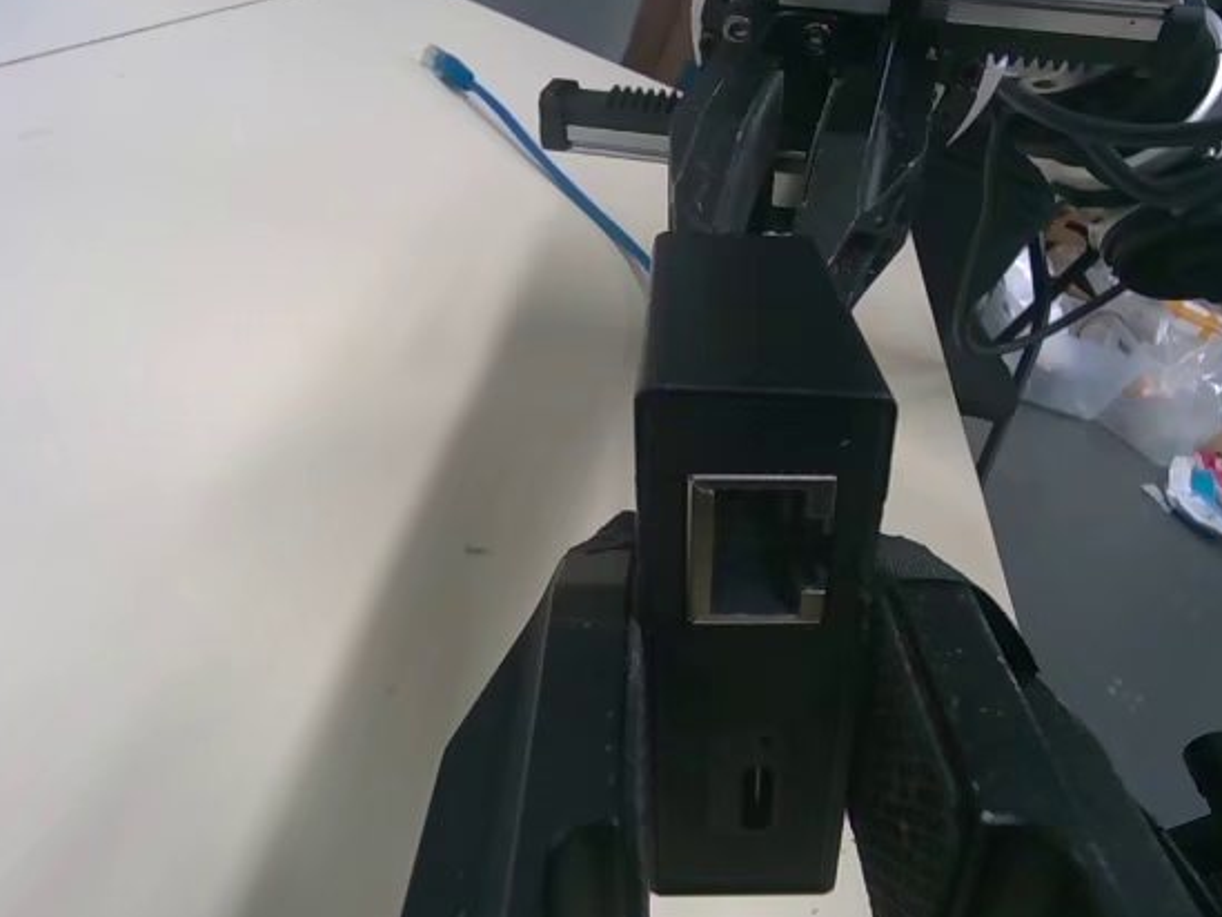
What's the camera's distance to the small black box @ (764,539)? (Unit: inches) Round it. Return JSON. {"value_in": 3}
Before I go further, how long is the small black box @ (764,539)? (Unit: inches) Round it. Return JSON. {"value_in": 3}
